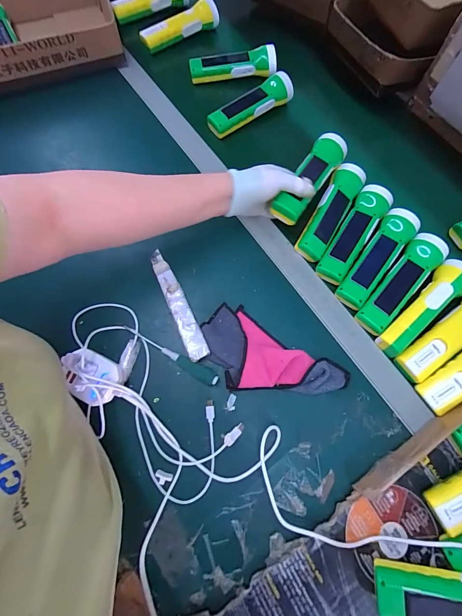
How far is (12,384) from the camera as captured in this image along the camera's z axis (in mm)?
274

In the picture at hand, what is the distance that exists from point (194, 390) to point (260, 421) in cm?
9.2

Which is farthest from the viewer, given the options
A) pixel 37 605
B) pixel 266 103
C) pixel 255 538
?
pixel 266 103

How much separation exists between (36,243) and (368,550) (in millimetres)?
471

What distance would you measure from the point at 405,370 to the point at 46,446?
0.40m

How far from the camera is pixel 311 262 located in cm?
47.8

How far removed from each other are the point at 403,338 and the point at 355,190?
0.777 feet

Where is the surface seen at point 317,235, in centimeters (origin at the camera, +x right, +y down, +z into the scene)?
(13.1, -11.3, 45.7)

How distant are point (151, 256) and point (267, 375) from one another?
0.24 metres

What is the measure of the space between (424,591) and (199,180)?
0.49 meters

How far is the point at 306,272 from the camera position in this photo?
18.64 inches

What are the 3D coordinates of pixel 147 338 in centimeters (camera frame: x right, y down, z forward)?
(-11.0, 3.5, 45.1)

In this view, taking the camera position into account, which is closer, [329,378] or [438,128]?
[329,378]

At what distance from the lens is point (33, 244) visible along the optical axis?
0.32 m

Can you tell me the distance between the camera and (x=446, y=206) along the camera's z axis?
0.59 metres

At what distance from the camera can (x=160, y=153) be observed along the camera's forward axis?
1.896 ft

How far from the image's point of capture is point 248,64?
1.846 feet

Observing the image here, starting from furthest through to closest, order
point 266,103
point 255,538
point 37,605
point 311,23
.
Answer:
point 311,23 → point 266,103 → point 255,538 → point 37,605

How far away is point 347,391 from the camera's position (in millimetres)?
421

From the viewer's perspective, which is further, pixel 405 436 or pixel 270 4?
pixel 270 4

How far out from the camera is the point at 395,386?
42.3 cm

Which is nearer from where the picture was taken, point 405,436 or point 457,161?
point 405,436

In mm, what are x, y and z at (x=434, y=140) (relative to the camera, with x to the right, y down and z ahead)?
(412, -341, 576)
